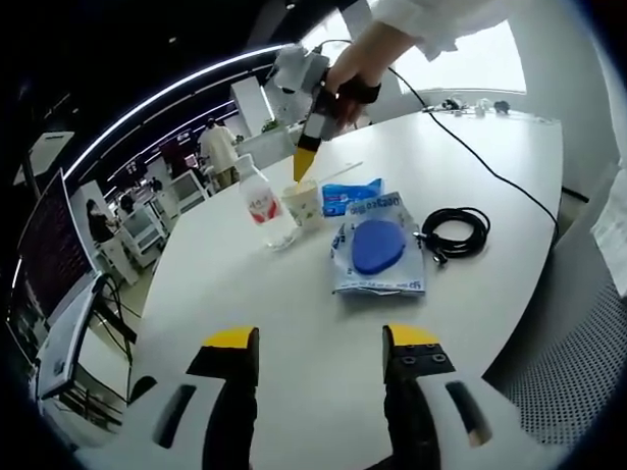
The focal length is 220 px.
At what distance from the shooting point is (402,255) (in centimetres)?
26.6

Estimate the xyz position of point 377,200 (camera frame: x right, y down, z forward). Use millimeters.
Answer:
(112, -61, 362)

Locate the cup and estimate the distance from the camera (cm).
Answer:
(303, 203), 36.9 cm

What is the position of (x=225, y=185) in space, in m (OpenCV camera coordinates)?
(-1.224, -0.691, 2.769)

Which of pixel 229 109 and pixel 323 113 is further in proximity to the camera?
pixel 229 109

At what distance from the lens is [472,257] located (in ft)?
0.72

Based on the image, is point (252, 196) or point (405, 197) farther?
point (405, 197)

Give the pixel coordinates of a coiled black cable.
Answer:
(455, 235)

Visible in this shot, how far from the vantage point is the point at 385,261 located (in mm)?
263

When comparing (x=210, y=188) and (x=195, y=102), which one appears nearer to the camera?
(x=210, y=188)

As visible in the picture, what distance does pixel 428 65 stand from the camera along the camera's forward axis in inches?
68.19

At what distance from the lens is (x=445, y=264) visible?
23.3cm

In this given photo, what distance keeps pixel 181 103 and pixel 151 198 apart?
3.17m

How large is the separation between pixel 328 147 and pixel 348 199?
673 millimetres

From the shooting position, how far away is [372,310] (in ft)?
0.74

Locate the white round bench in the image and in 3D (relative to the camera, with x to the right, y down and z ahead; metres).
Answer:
[294,297], at (-0.026, 0.084, 0.282)

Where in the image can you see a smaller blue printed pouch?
[349, 197]

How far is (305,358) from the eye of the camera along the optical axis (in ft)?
0.66

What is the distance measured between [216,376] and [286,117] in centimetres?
604.1

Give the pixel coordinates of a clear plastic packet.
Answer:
[378, 251]

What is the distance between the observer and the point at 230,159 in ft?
8.44

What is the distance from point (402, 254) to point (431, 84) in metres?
2.84
